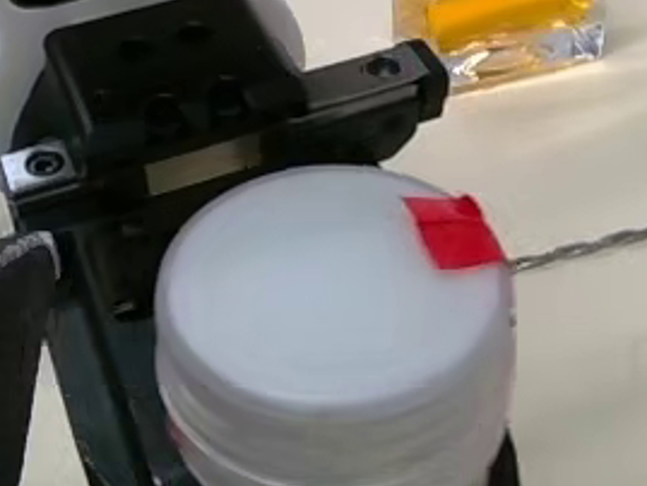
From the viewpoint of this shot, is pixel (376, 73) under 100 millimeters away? No.
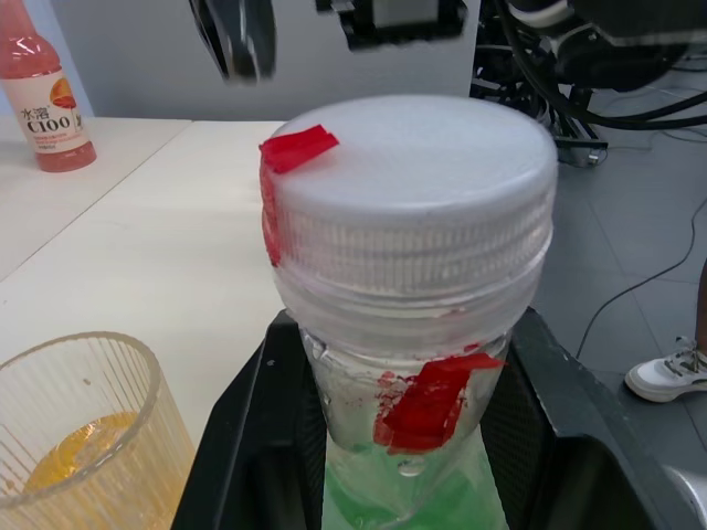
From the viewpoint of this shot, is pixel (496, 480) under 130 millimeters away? Yes.
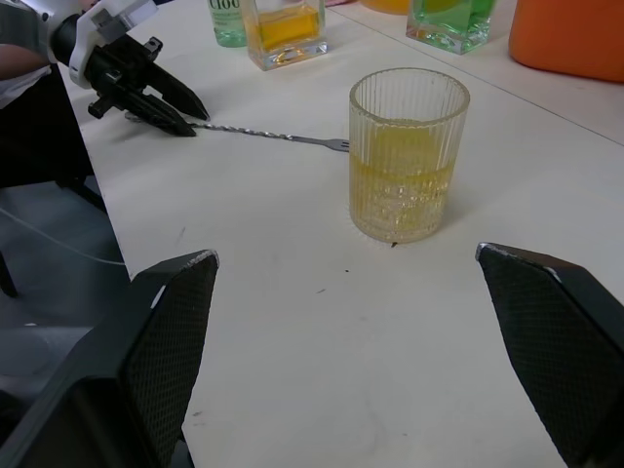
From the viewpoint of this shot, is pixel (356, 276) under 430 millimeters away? Yes.
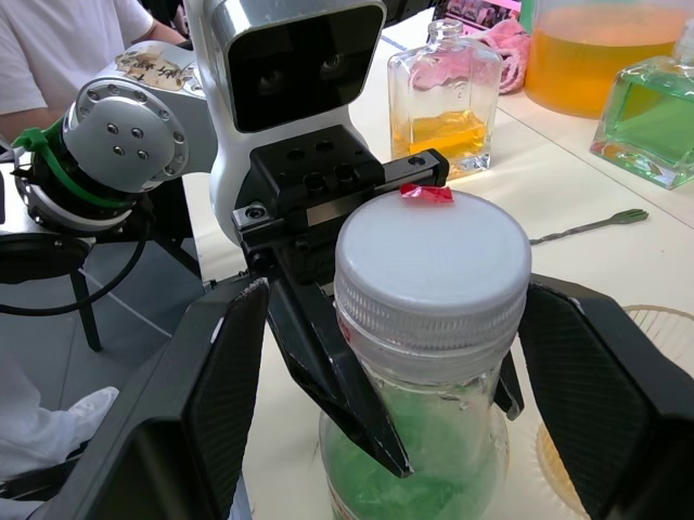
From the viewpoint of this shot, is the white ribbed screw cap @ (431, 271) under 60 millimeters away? No.
